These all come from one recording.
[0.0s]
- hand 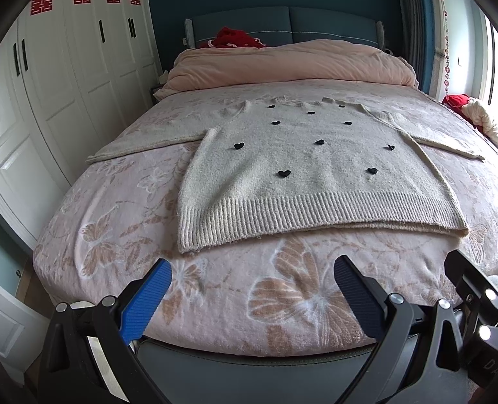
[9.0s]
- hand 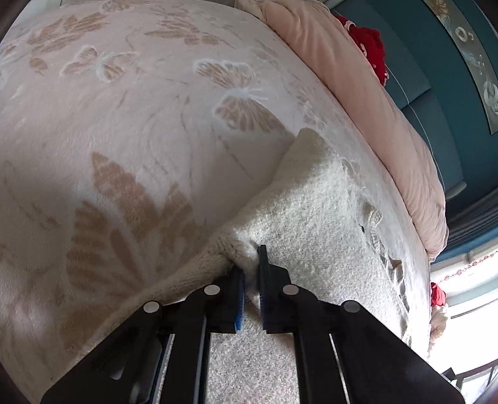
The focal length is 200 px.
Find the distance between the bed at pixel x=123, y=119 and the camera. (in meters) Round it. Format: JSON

{"value_m": 0.10}

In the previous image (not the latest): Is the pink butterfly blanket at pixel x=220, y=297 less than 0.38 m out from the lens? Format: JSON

{"value": true}

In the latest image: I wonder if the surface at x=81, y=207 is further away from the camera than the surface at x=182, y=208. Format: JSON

{"value": false}

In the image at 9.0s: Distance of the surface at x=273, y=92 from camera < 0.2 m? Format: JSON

{"value": false}

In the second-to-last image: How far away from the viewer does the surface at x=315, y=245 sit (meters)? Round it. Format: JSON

{"value_m": 0.22}

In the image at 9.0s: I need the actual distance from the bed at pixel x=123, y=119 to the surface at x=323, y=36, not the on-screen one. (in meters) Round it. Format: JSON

{"value_m": 0.64}

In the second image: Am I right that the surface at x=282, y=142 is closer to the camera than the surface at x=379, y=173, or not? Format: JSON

{"value": true}

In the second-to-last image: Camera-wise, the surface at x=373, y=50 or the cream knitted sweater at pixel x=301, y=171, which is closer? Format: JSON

{"value": "cream knitted sweater at pixel x=301, y=171"}

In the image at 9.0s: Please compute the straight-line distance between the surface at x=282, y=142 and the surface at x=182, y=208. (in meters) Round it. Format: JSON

{"value_m": 0.14}

